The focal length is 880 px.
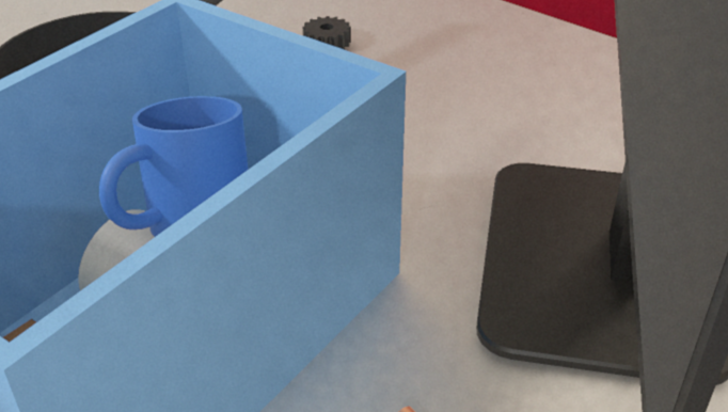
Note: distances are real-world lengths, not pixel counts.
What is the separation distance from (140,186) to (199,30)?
12.8 cm

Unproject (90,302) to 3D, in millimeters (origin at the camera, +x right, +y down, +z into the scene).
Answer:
(-122, 43, 387)

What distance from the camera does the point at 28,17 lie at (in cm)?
98.8

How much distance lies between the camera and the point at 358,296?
1.996ft

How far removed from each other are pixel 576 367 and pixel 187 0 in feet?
1.217

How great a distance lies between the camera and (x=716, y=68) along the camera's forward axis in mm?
339

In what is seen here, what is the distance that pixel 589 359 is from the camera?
0.573 m

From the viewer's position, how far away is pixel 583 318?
60.2 centimetres

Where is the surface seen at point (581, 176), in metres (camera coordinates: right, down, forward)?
(0.180, -0.024, 0.731)

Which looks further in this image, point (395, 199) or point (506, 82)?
point (506, 82)

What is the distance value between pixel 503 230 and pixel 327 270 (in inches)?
7.02

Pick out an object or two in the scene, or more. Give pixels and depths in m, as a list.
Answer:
- monitor (683, 200): 0.370 m
- gear (329, 31): 0.920 m
- mug (177, 159): 0.524 m

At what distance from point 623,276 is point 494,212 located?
0.114 m

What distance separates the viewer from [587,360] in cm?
57.3

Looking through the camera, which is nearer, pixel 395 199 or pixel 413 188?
pixel 395 199

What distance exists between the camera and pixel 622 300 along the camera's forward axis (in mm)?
616

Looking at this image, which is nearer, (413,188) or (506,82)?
(413,188)

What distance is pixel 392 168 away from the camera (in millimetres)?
580
